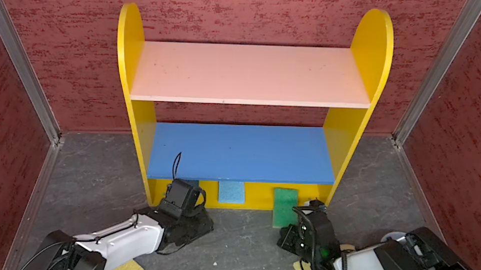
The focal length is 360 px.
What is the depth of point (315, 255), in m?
0.775
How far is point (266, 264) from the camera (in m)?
0.940
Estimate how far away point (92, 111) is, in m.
1.206
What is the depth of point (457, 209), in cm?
99.4
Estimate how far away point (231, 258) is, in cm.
95.1
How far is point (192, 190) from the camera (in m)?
0.753
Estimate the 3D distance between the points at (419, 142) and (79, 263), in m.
1.124
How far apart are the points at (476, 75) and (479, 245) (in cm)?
43.3
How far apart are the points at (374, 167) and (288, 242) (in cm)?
46.3
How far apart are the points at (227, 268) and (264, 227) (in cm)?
16.1
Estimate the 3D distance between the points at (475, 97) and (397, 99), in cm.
24.8
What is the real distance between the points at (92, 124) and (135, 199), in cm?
35.5
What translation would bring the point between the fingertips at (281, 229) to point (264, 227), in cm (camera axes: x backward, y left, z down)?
-1.0, 4.7, -0.4
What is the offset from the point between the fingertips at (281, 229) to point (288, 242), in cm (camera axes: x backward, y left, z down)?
10.6, 0.3, 1.4
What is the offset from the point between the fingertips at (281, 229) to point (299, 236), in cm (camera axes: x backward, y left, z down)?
11.5, -2.1, -0.2
